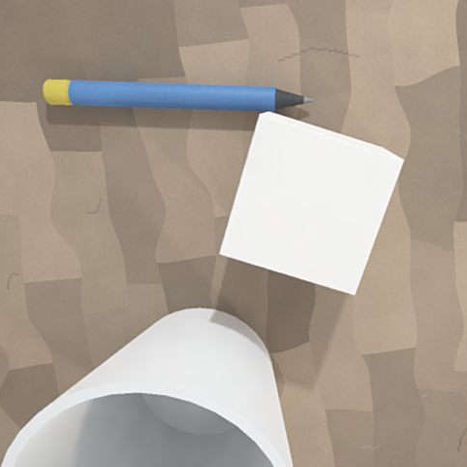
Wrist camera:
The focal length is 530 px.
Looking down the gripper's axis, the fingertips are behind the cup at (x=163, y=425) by 0.078 m.
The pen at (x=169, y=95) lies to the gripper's left.
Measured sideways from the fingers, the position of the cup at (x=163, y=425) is 0.040 m to the left.
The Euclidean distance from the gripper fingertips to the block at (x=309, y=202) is 0.072 m.
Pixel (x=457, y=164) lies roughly 0.129 m from the fingertips.
